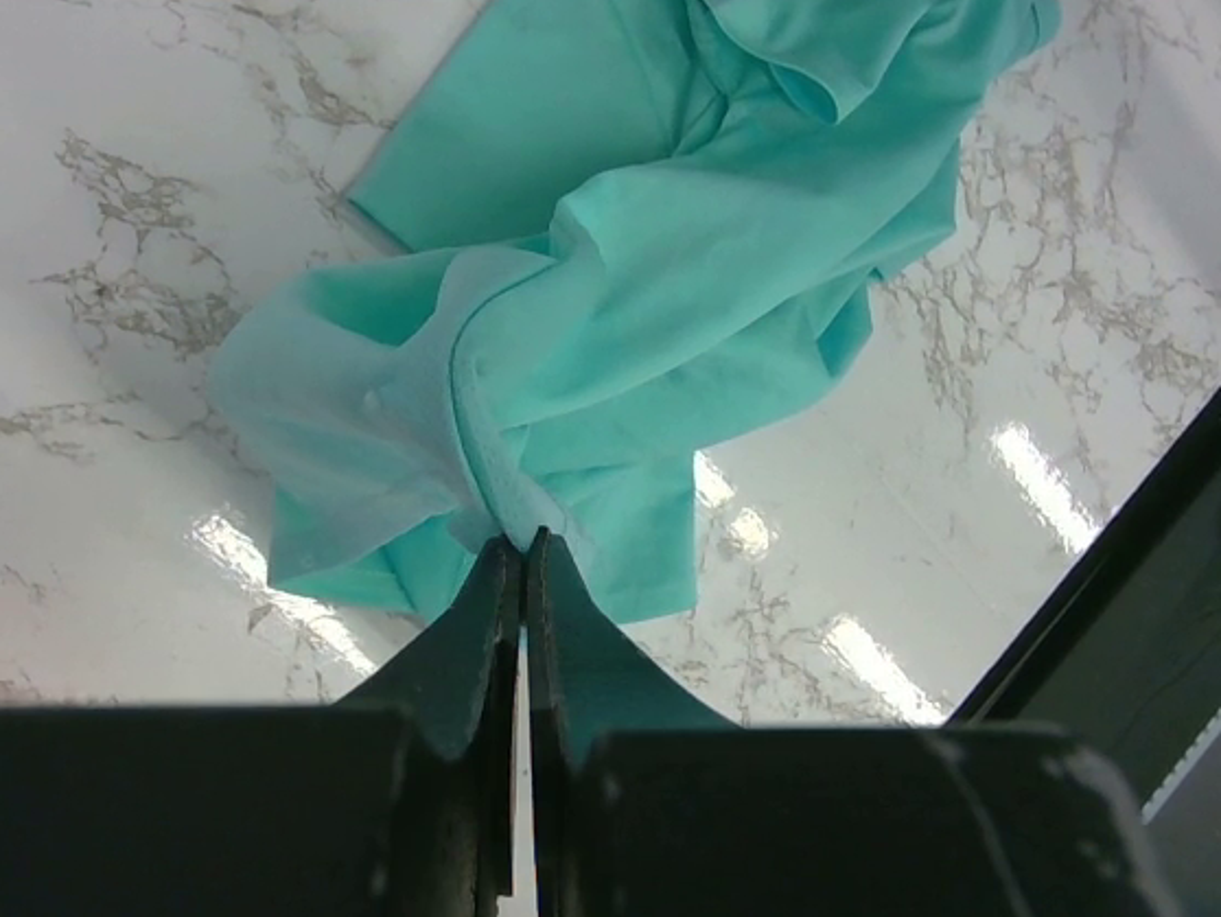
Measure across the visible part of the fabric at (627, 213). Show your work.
Actual span ≈ 20.9 cm
Endpoints: (433, 78), (848, 367)
Apparent span = √((848 − 433)² + (367 − 78)²) = 506 px
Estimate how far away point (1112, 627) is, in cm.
47.8
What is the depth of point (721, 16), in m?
0.33
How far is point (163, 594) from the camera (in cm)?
33.7
